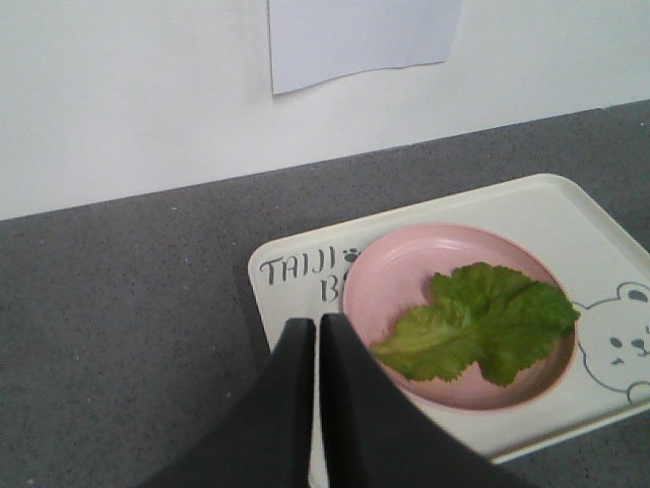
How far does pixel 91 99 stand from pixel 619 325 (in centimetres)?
53.8

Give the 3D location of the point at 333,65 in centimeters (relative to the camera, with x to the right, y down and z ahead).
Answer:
(2.2, -16.6, 52.9)

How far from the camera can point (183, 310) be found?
48.1 centimetres

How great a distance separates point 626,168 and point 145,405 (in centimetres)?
58.5

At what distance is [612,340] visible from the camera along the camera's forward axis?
1.443 feet

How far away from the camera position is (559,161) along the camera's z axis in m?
0.615

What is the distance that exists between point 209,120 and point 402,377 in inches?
13.11

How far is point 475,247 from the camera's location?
0.498 metres

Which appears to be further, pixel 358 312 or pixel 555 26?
pixel 555 26

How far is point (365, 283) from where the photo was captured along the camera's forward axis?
0.468m

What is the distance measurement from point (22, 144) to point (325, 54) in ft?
1.057

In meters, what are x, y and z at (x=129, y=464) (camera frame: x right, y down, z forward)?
(-0.139, 0.183, 0.384)

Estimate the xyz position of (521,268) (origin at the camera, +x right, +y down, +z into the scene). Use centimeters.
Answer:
(19.8, 4.4, 47.8)

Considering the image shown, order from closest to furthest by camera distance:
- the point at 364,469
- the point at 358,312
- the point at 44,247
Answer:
the point at 364,469, the point at 358,312, the point at 44,247

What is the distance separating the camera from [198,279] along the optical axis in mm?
506

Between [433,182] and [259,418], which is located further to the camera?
[433,182]

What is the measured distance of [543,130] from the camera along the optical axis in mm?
660

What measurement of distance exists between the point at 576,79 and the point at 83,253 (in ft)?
2.068

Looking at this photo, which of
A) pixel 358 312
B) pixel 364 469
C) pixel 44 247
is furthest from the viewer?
pixel 44 247

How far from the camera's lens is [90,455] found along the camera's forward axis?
1.278 ft

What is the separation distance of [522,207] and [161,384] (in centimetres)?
41.2

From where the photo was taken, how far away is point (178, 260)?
1.724 ft

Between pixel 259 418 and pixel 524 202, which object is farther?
pixel 524 202
